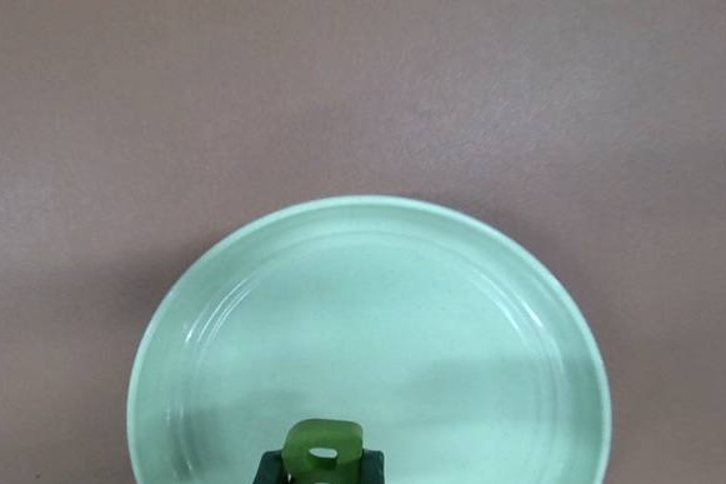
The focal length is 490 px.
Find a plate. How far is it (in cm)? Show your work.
Location: (385, 313)
Opposite edges: (137, 357), (606, 385)
Size in the image = sqrt((606 - 137)**2 + (385 - 357)**2) = 470 px
True size ~ 18.5 cm
Depth = focal length * true size / size in the image = 490 * 18.5 / 470 = 19.3 cm
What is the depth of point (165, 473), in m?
0.21
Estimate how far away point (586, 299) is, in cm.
20.8
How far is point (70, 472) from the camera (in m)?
0.23
